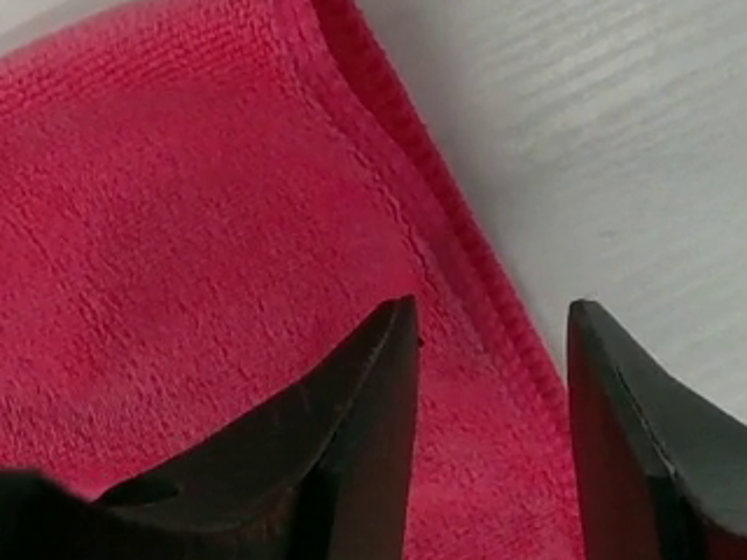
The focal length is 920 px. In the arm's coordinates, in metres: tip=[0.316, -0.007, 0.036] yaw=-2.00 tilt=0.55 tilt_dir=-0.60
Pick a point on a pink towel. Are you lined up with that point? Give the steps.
Pink towel: at (78, 257)
Where the gripper would land: (479, 265)
Gap right in the picture ≈ -0.073 m
Gap up in the picture ≈ 0.004 m
Picture right, in the arm's axes = (cos(yaw), sin(yaw)) = (cos(-2.00), sin(-2.00)) = (-0.416, -0.909)
Picture up, in the arm's axes = (-sin(yaw), cos(yaw)) = (0.909, -0.416)
Move = gap right * picture right + gap up * picture up = -0.073 * (-0.416, -0.909) + 0.004 * (0.909, -0.416) = (0.034, 0.065) m
New position = tip + move = (0.316, -0.007) + (0.034, 0.065) = (0.350, 0.058) m
Distance to move = sqrt(0.034^2 + 0.065^2) = 0.073 m
Lined up (within 0.02 m)? 0.073 >= 0.02, so no
